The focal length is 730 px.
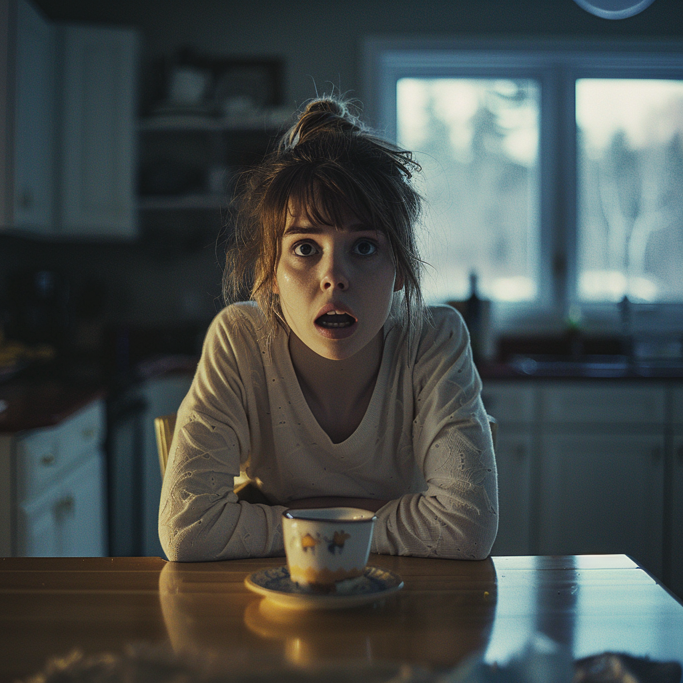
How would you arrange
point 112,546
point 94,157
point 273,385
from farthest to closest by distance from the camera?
point 94,157 → point 112,546 → point 273,385

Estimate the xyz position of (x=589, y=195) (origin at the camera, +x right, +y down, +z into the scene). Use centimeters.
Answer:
(122, -72, 357)

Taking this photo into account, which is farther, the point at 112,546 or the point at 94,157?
the point at 94,157

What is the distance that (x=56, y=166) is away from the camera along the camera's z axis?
126 inches

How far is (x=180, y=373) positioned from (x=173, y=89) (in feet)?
4.47

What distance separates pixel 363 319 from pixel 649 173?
10.0 ft

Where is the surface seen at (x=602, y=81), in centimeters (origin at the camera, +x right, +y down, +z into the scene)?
(128, -128, 356)

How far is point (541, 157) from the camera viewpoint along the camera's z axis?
357 centimetres

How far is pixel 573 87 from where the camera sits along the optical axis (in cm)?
354

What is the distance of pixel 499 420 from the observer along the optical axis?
2.74 metres

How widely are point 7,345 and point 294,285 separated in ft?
6.48

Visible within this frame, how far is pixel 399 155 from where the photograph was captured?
1098 mm

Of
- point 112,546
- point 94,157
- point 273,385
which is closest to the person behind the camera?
point 273,385

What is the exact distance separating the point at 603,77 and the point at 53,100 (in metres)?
2.58

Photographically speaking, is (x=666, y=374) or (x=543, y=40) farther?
(x=543, y=40)

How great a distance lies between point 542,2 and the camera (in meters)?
3.50

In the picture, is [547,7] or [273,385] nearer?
[273,385]

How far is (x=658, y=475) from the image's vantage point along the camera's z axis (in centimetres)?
270

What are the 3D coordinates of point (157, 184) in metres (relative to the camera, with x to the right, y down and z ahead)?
(-0.85, -0.72, 3.35)

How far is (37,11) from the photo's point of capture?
116 inches

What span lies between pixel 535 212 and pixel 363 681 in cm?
332

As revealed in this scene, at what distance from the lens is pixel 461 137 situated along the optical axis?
3.58m

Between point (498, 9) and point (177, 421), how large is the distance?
10.3 feet
